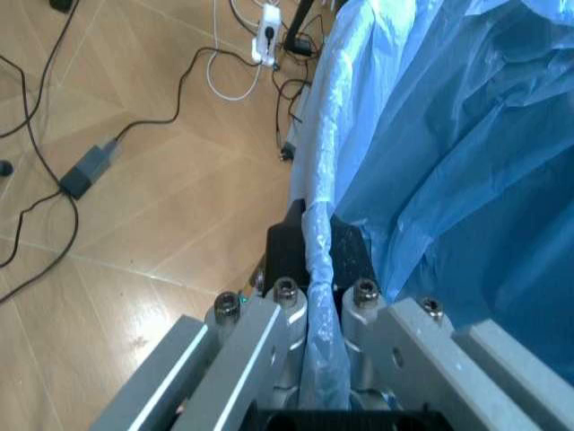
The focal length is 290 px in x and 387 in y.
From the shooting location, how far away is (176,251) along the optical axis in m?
0.857

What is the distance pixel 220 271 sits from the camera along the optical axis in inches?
34.70

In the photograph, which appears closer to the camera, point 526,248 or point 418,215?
point 526,248

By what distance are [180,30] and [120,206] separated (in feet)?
1.963

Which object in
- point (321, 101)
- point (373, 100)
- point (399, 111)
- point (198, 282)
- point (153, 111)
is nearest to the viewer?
point (321, 101)

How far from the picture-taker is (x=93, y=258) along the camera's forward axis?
77.8 cm

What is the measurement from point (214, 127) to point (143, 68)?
29.2cm

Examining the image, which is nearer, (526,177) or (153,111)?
(526,177)

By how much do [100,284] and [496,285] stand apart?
862mm

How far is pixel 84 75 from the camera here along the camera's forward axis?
3.059 feet

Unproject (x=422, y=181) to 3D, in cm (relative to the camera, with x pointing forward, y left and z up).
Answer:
(21.3, -10.0, 1.9)

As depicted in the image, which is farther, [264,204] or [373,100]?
[264,204]

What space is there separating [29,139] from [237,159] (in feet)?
1.969

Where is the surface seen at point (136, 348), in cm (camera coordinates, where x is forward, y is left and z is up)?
(74.7, 39.1, -25.6)

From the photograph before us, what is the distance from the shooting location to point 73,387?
679 mm

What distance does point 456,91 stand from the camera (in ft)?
0.571

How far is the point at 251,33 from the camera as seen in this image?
4.088ft

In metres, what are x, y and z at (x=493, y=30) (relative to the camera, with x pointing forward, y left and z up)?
(0.157, -0.112, 0.076)

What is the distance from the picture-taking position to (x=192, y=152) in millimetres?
976

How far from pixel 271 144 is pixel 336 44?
0.987 metres

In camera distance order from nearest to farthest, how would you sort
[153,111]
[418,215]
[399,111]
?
[399,111]
[418,215]
[153,111]

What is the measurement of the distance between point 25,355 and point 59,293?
0.386 feet

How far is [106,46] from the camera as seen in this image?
0.993 m
